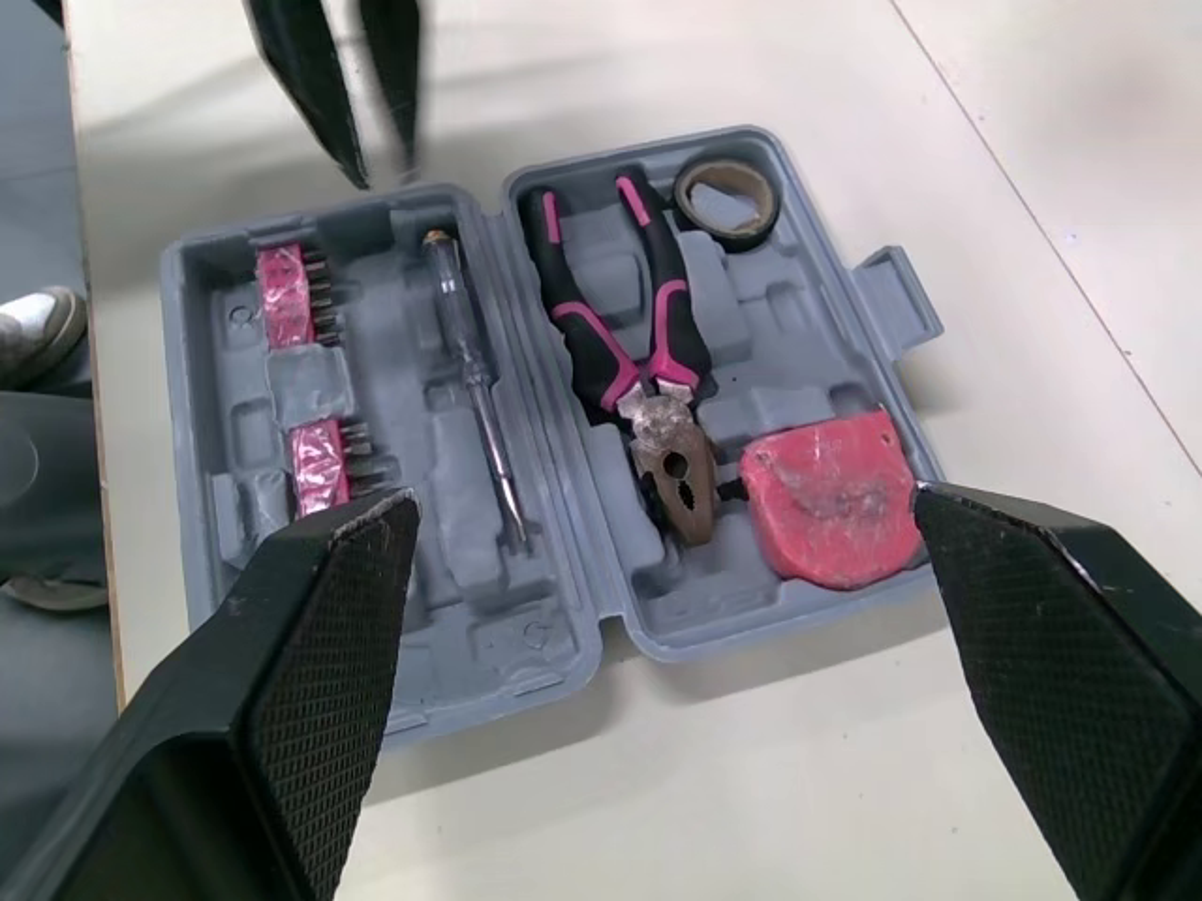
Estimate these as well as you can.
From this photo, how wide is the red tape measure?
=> 5.6 cm
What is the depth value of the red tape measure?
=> 24.4 cm
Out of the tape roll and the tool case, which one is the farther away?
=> the tape roll
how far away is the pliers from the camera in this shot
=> 26.2 cm
